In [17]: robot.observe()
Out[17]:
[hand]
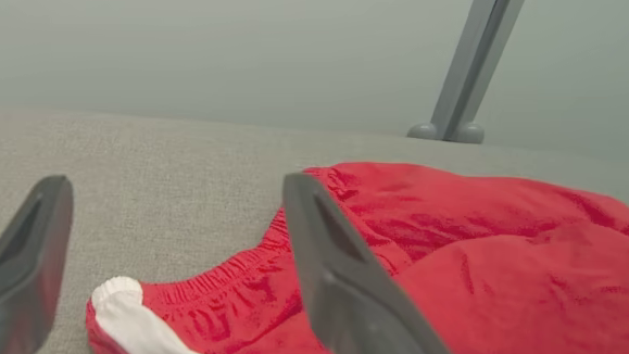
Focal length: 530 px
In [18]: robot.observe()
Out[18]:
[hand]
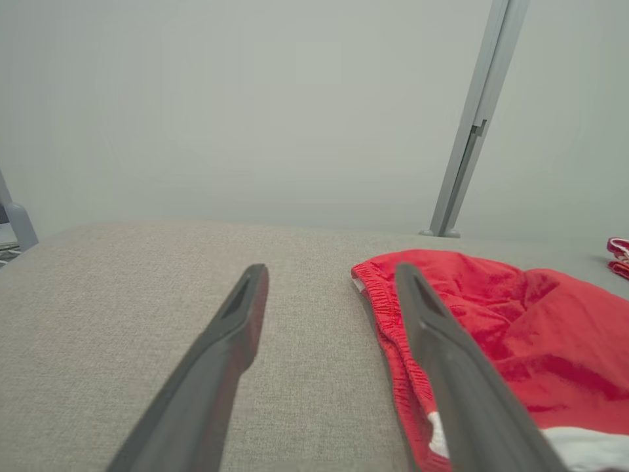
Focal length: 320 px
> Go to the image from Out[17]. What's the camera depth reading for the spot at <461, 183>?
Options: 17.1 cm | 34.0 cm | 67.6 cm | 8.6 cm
34.0 cm
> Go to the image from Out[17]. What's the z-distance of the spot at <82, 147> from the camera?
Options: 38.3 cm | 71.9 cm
38.3 cm
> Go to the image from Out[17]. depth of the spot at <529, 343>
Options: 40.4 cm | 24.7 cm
24.7 cm
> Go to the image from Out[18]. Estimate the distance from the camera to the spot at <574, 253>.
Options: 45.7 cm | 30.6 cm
45.7 cm
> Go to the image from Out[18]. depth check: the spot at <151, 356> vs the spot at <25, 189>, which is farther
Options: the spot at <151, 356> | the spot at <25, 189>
the spot at <25, 189>
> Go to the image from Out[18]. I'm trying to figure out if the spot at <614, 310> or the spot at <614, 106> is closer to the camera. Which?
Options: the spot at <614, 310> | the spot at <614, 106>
the spot at <614, 310>
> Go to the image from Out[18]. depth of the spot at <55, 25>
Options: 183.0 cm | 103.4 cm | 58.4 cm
58.4 cm
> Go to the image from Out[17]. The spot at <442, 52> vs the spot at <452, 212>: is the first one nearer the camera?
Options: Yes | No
No
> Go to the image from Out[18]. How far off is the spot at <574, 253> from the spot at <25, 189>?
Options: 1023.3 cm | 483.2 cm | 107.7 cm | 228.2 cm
107.7 cm
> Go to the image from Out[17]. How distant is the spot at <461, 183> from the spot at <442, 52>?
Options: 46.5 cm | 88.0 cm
46.5 cm
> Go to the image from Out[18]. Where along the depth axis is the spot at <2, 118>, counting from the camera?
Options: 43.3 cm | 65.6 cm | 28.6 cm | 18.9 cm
65.6 cm
